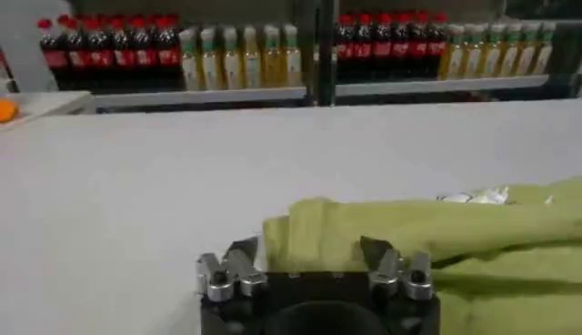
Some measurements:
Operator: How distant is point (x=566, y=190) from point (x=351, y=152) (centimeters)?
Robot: ~24.0 cm
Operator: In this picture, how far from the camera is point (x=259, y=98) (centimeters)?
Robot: ~109.4 cm
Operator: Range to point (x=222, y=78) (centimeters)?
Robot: ~107.5 cm
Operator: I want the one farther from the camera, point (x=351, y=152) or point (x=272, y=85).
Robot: point (x=272, y=85)
